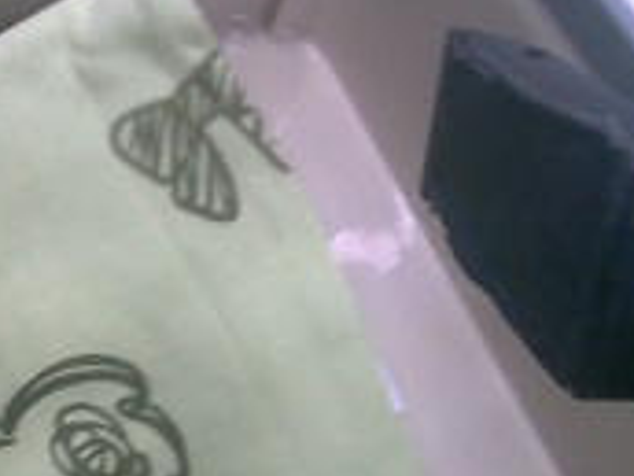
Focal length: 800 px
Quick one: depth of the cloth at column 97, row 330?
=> 156mm
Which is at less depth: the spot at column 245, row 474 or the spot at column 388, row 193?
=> the spot at column 245, row 474
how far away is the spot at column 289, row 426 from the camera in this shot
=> 163mm
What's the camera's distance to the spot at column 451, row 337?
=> 216mm
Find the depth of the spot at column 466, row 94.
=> 105mm
